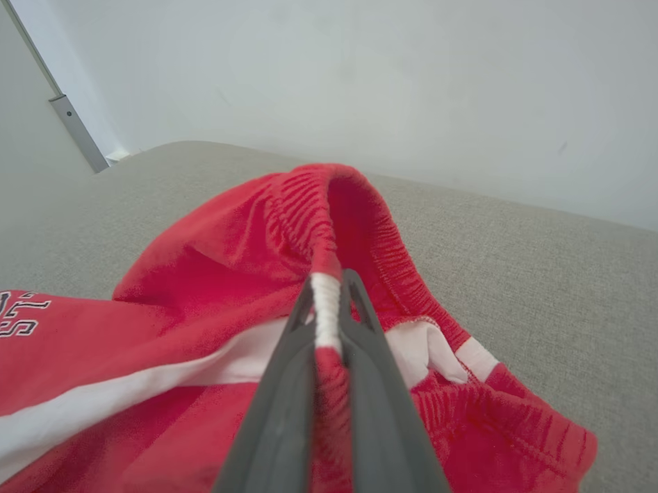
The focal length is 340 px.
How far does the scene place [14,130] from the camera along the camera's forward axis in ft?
2.848

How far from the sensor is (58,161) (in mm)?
954

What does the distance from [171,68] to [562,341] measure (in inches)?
31.75

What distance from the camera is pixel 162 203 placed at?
42.5 centimetres

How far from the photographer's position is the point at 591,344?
17.6 centimetres

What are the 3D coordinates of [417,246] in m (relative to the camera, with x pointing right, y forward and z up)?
(0.072, 0.275, 0.000)

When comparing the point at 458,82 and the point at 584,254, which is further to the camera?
the point at 458,82

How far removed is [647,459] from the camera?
128 millimetres

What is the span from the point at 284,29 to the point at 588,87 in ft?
1.344

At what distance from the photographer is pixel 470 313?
208mm

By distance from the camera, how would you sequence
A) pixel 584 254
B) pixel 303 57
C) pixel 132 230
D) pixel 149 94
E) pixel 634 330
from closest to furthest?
pixel 634 330, pixel 584 254, pixel 132 230, pixel 303 57, pixel 149 94

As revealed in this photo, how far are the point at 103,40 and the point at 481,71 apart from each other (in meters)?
0.822

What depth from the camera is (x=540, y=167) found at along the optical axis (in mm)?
415

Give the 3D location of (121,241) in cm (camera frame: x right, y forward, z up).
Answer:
(-21.6, 36.2, 0.4)

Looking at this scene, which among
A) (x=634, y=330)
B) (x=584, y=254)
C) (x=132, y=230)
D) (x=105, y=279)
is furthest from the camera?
(x=132, y=230)

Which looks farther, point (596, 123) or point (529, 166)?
point (529, 166)

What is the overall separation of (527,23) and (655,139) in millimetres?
181

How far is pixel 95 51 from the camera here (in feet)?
2.729

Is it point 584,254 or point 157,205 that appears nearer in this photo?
point 584,254

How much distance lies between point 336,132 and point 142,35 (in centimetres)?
47.3

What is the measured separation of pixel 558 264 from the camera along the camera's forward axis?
233 millimetres

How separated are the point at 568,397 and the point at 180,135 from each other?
0.879 m

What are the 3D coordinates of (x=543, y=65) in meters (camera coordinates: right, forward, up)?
(0.230, 0.362, 0.195)
